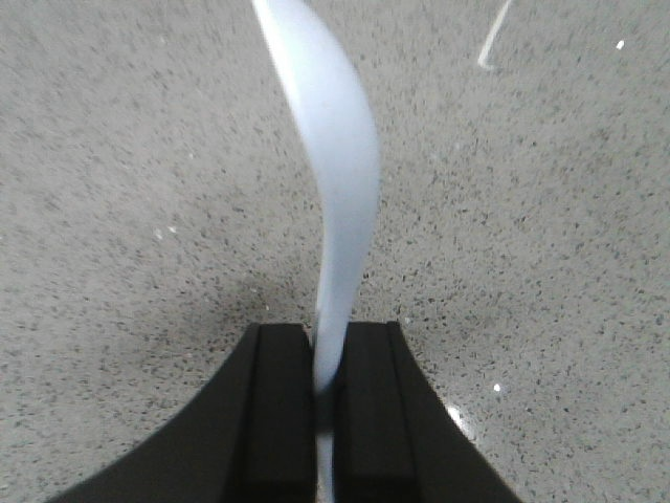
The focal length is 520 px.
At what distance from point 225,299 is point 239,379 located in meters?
0.21

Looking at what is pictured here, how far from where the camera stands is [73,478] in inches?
10.54

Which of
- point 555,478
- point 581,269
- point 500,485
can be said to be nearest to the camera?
point 500,485

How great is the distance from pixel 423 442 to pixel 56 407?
0.857 ft

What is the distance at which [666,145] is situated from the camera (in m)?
0.32

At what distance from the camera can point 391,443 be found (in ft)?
0.25

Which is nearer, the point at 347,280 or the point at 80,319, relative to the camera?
the point at 347,280

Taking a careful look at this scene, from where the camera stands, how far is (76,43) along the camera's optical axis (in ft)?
1.07

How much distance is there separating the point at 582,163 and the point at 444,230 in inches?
3.72

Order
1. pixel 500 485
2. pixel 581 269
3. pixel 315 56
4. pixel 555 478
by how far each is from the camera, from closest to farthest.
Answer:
pixel 500 485 < pixel 315 56 < pixel 555 478 < pixel 581 269

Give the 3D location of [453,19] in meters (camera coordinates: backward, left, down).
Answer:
(-0.335, -0.085, -0.136)

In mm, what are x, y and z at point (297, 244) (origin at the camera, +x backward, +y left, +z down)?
(-298, 14, 9)

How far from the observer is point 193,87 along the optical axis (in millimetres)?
321

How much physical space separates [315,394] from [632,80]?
32.8 cm

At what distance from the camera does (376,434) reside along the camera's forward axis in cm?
7.9

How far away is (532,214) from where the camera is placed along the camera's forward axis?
0.30m

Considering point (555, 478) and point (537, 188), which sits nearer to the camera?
point (555, 478)

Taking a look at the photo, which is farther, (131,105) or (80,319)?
(131,105)

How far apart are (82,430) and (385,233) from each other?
19.5 cm

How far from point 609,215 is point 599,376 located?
9.3 centimetres

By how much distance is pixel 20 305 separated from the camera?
288 mm

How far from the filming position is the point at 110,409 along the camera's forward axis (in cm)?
27.6

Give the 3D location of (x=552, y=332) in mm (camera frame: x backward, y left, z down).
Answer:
(-289, -128, 57)
